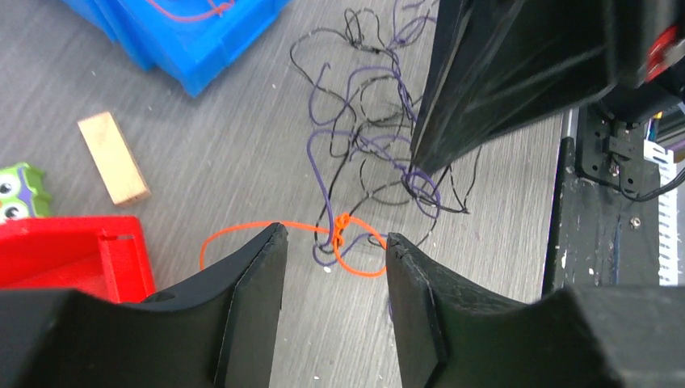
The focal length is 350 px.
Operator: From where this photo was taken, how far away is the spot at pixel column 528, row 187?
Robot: roughly 34.0 centimeters
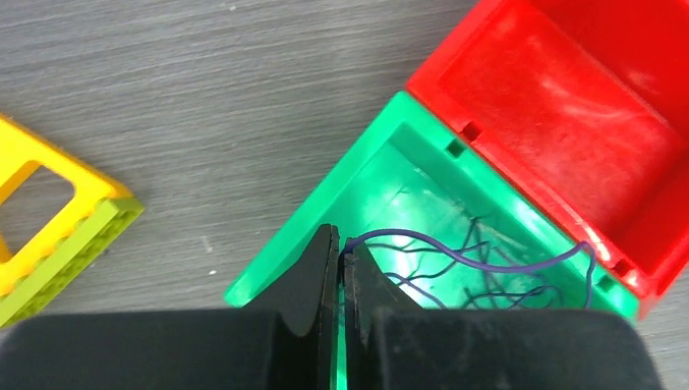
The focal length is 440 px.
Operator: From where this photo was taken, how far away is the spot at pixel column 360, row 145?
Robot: roughly 18.9 centimeters
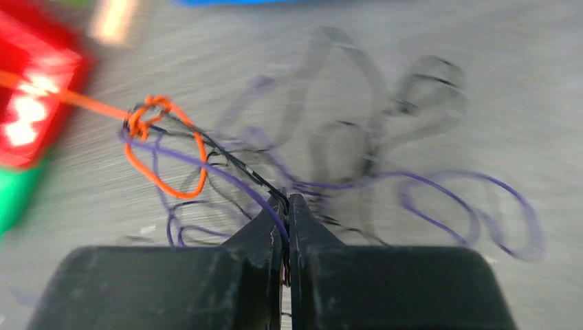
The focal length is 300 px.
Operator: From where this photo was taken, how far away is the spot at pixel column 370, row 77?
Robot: roughly 18.1 centimeters
